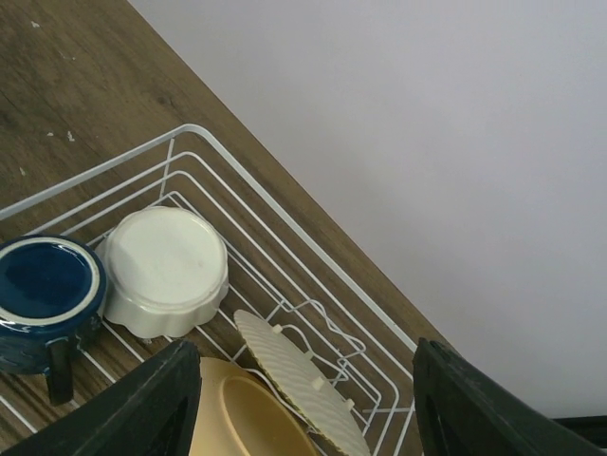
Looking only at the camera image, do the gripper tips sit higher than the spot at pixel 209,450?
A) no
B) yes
B) yes
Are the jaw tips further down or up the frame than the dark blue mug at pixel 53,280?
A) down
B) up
A) down
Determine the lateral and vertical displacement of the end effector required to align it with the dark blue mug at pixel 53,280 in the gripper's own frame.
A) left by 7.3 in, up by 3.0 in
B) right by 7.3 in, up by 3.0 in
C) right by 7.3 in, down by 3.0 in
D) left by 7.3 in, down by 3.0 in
D) left by 7.3 in, down by 3.0 in
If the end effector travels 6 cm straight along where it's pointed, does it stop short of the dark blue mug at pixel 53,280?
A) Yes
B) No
A) Yes
